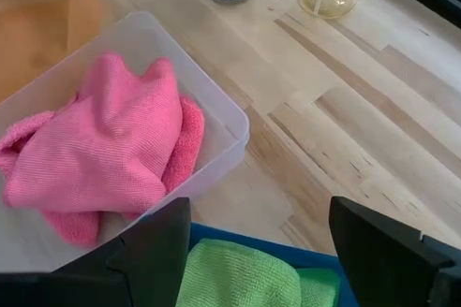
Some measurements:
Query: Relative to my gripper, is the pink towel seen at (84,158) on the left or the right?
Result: left
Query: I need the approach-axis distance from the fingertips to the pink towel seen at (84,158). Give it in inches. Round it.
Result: 5 in
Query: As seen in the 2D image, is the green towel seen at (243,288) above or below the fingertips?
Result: below
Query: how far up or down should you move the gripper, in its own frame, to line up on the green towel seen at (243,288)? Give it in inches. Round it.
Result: down 4 in
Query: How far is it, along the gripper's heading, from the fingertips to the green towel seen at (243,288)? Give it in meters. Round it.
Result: 0.06 m
